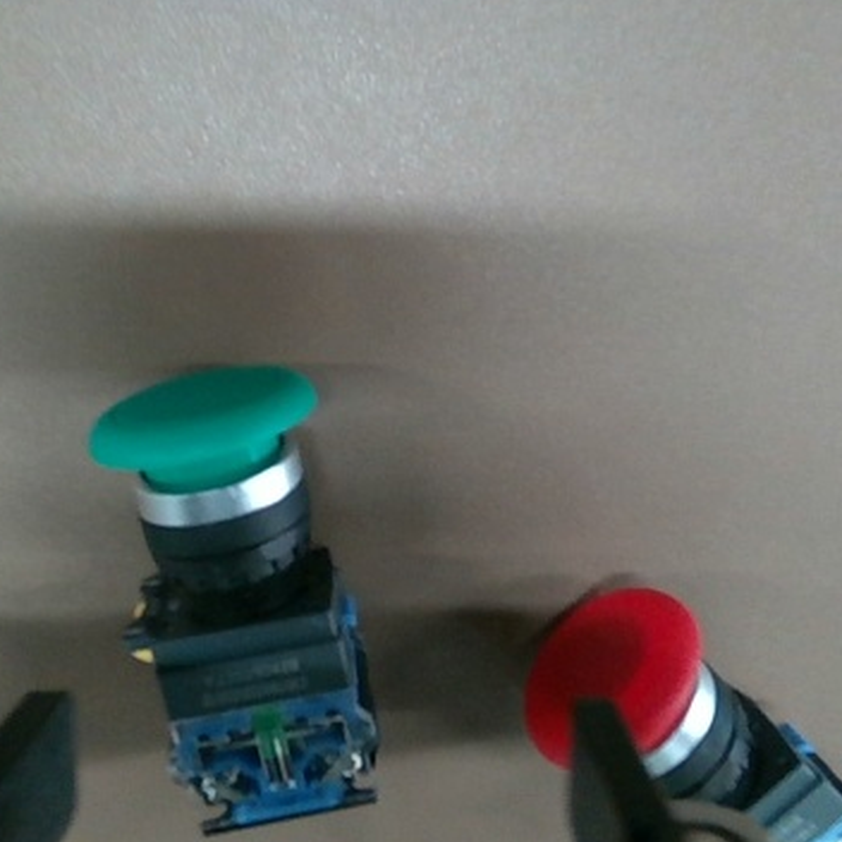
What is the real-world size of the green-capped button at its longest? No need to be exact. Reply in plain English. Lengthwise, the green-capped button comes in at around 4 cm.
